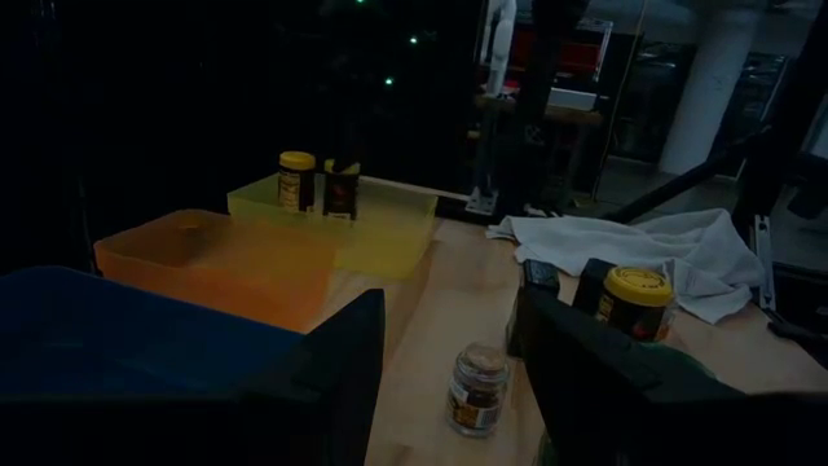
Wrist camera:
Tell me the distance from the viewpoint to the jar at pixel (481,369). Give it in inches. 12 inches
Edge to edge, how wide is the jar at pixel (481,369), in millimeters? 41 millimeters
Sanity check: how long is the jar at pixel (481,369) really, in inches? 3 inches
